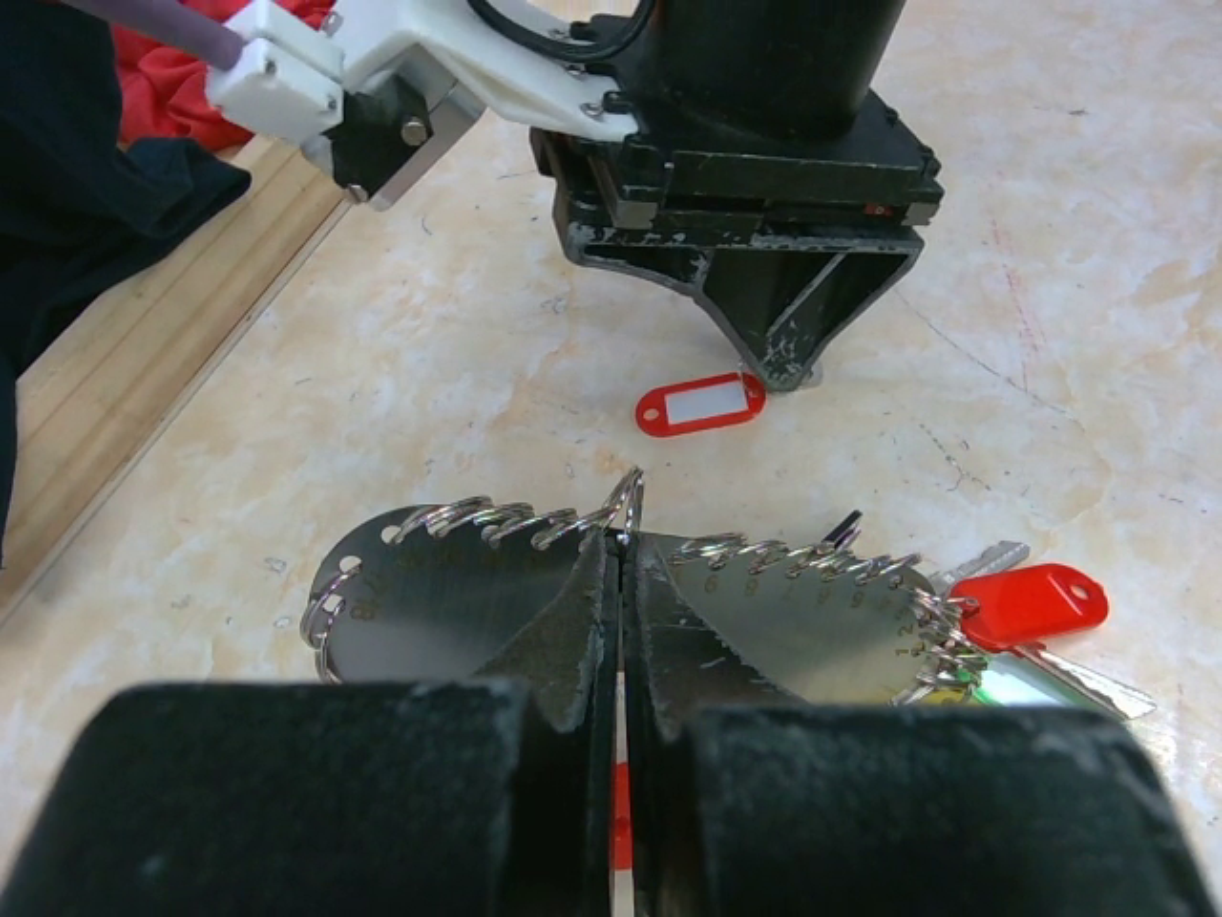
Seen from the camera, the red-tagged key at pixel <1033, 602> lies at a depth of 207 mm.
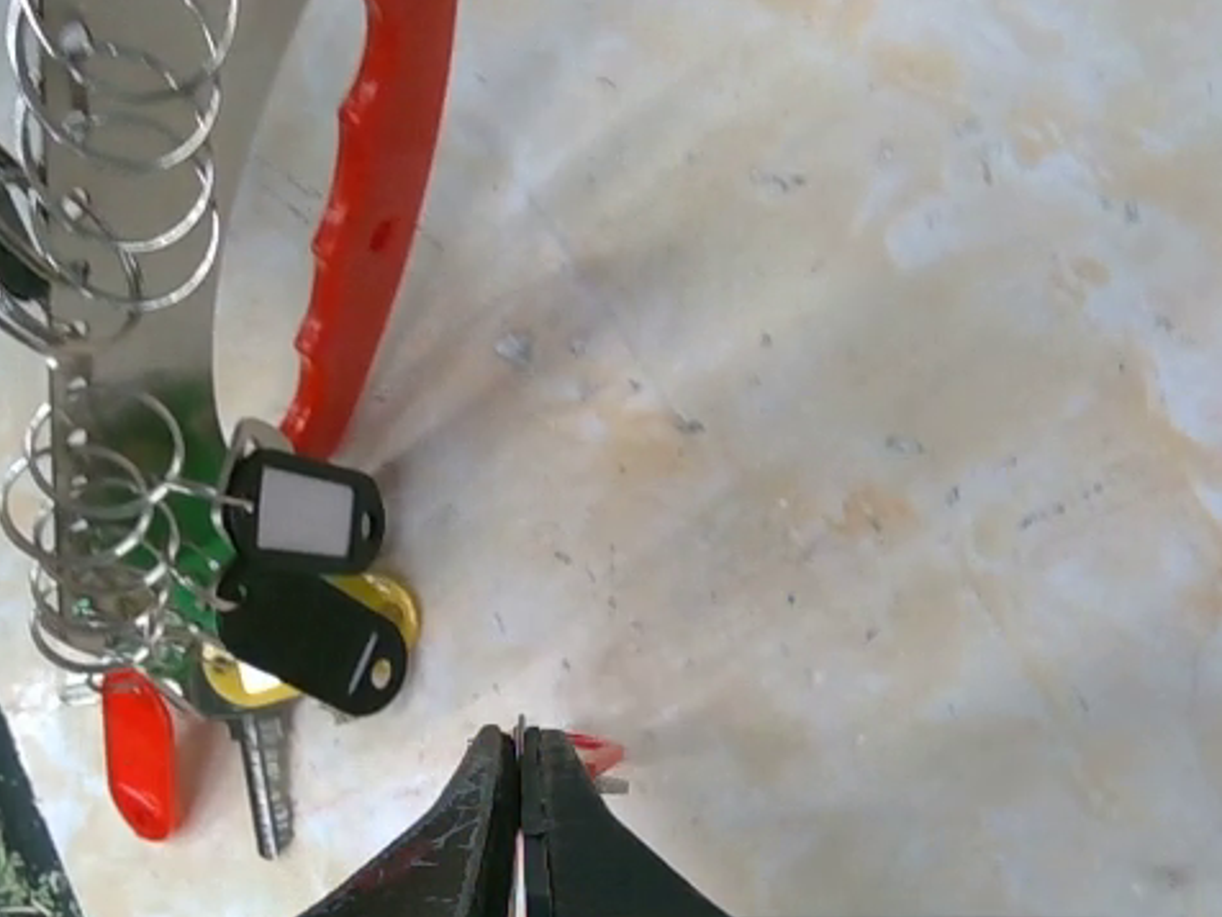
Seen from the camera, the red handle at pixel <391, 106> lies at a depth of 160 mm.
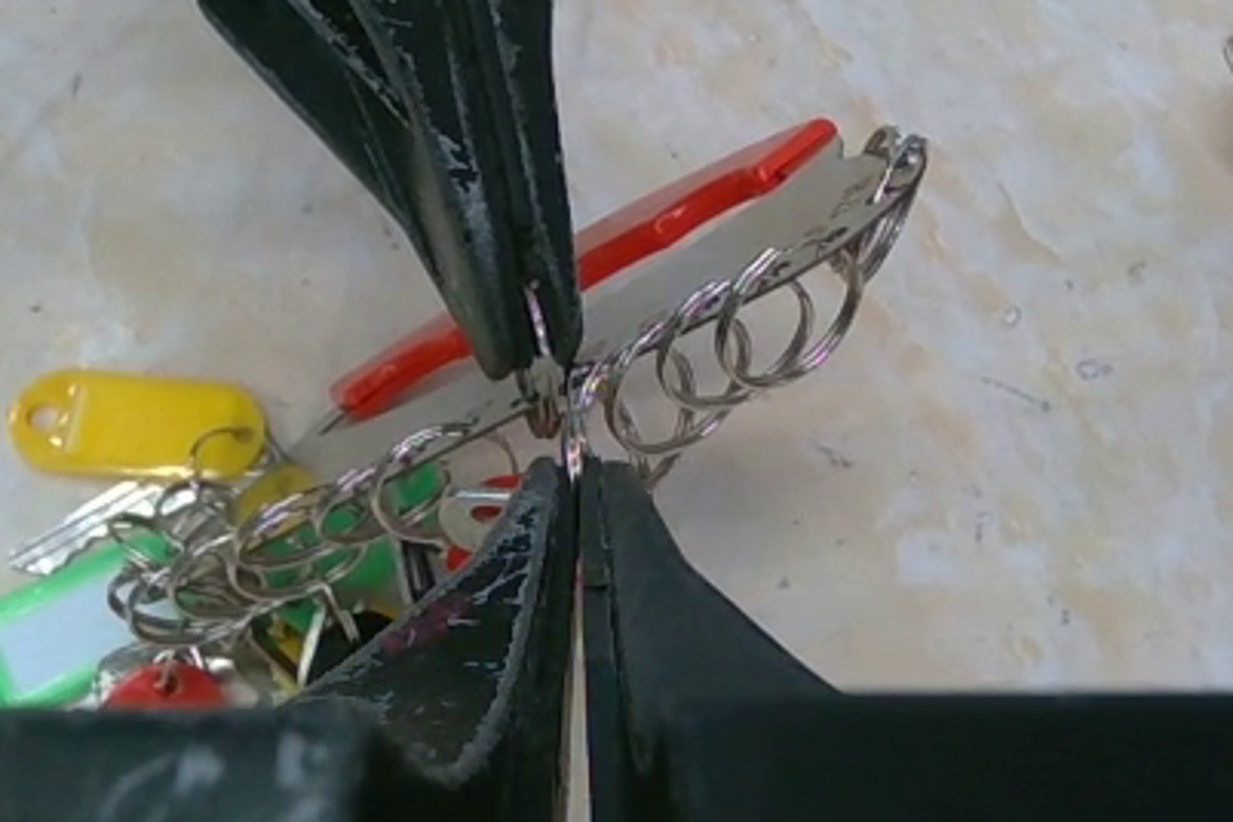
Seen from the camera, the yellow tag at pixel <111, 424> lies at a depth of 236 mm.
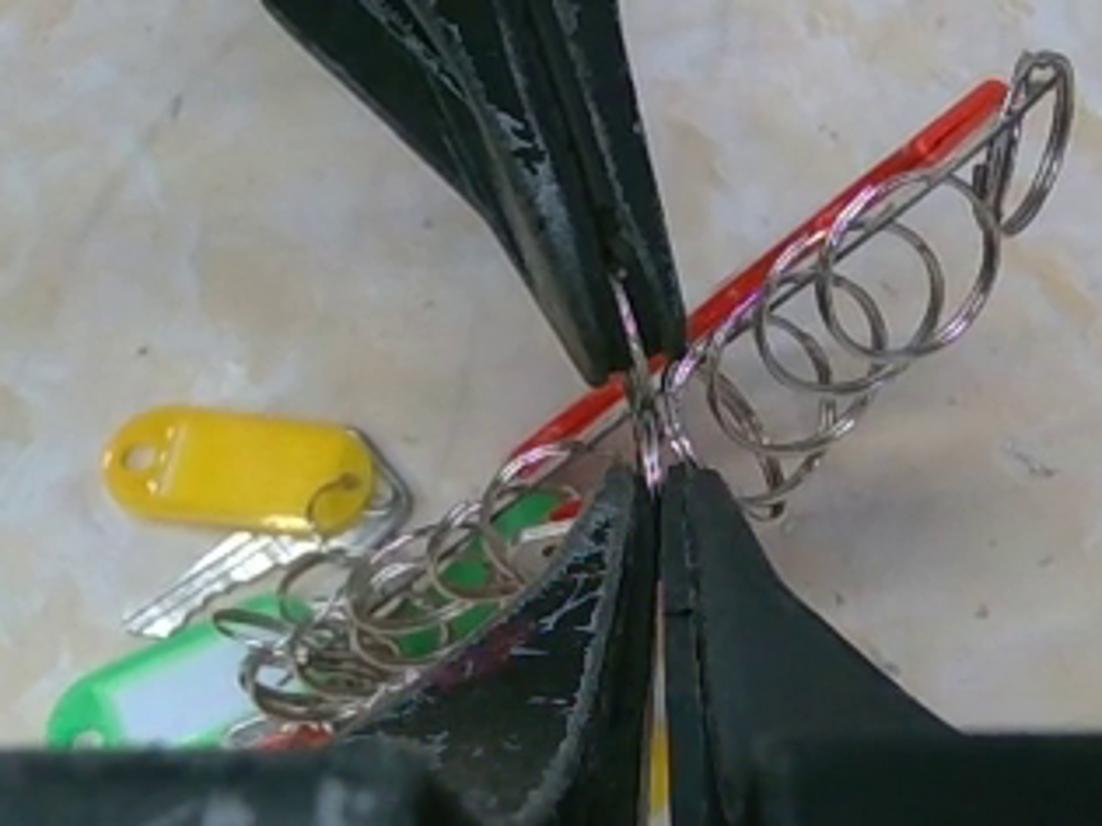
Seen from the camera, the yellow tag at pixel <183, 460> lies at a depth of 249 mm.
